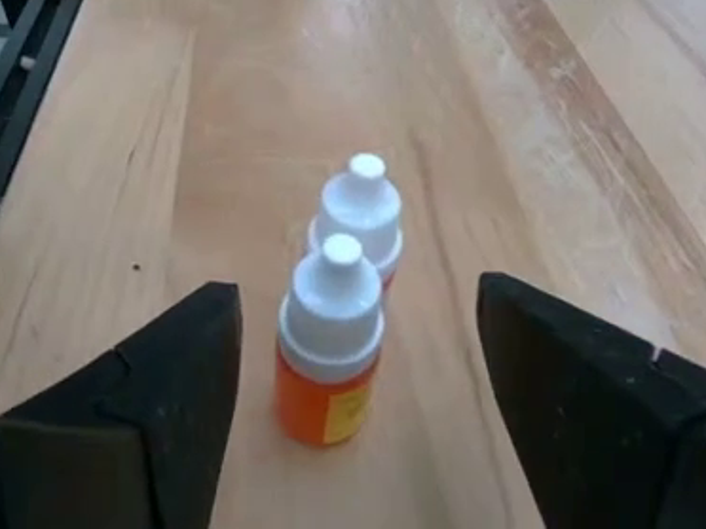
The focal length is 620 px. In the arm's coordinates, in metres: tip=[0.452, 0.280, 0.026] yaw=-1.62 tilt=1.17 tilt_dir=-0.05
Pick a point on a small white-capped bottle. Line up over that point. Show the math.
Small white-capped bottle: pixel (361, 198)
Where the gripper would land: (363, 296)
Error right in the picture ≈ -0.001 m
Error up in the picture ≈ 0.009 m
Picture right, in the arm's axes = (cos(yaw), sin(yaw)) = (cos(-1.62), sin(-1.62)) = (-0.049, -0.999)
Picture up, in the arm's axes = (-sin(yaw), cos(yaw)) = (0.999, -0.049)
Move = error right * picture right + error up * picture up = -0.001 * (-0.049, -0.999) + 0.009 * (0.999, -0.049) = (0.009, 0.001) m
New position = tip + move = (0.452, 0.280) + (0.009, 0.001) = (0.461, 0.281) m
Length of the move = sqrt(0.009^2 + 0.001^2) = 0.009 m
Lined up before moving (within 0.02 m)? 0.009 < 0.02, so yes
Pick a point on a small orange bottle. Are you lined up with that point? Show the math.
Small orange bottle: pixel (331, 317)
Where the gripper would land: (363, 296)
Error right in the picture ≈ -0.006 m
Error up in the picture ≈ -0.012 m
Picture right, in the arm's axes = (cos(yaw), sin(yaw)) = (cos(-1.62), sin(-1.62)) = (-0.049, -0.999)
Picture up, in the arm's axes = (-sin(yaw), cos(yaw)) = (0.999, -0.049)
Move = error right * picture right + error up * picture up = -0.006 * (-0.049, -0.999) + (-0.012) * (0.999, -0.049) = (-0.012, 0.007) m
New position = tip + move = (0.452, 0.280) + (-0.012, 0.007) = (0.440, 0.287) m
Length of the move = sqrt((-0.012)^2 + 0.007^2) = 0.014 m
Lined up (within 0.02 m)? 0.014 < 0.02, so yes
